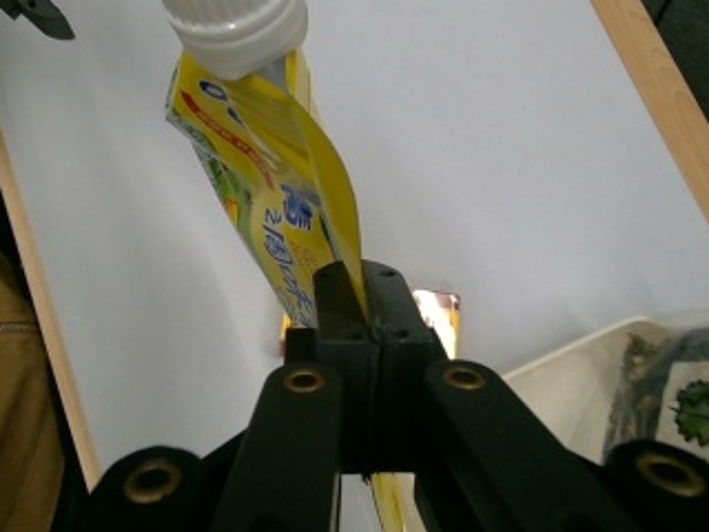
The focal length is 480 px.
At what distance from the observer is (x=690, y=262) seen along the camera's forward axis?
0.42m

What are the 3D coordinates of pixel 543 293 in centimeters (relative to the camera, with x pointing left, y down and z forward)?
(-14.4, 2.1, 38.4)

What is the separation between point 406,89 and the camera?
0.40 m

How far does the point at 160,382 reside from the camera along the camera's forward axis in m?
0.31

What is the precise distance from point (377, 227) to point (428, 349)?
289 mm

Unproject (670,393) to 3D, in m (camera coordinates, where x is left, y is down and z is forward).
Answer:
(-0.178, 0.073, 0.289)

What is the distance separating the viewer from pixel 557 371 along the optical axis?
14.48 inches

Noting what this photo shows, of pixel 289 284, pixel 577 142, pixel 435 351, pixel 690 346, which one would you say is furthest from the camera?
pixel 577 142

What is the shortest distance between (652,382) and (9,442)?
41.7 cm

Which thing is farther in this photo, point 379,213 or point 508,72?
point 508,72

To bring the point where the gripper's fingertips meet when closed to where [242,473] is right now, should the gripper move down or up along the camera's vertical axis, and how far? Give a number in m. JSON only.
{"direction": "down", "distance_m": 0.017}

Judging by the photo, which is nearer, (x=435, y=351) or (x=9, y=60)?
(x=435, y=351)

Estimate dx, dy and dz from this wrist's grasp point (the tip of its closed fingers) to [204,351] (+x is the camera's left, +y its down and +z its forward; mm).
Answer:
(101, 52, 210)

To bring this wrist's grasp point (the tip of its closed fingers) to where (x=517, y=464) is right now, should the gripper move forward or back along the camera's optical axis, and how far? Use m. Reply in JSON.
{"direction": "back", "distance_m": 0.056}

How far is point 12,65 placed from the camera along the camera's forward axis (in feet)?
1.10

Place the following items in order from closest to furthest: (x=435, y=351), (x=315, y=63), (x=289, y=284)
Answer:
1. (x=435, y=351)
2. (x=289, y=284)
3. (x=315, y=63)

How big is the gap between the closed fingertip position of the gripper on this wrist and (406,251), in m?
0.26

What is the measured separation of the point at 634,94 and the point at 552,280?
19.5cm

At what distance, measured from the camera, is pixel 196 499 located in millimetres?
52

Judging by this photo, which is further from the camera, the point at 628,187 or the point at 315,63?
the point at 628,187

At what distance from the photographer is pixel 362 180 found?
374mm

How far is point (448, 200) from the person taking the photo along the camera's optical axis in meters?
0.39

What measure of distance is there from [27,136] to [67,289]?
4.65 inches

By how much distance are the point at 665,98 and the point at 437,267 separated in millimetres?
281

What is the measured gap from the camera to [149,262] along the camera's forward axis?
1.073ft

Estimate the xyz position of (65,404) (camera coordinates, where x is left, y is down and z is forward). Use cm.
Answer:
(19.3, 9.3, 30.4)

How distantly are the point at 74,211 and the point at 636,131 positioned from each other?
46.1cm
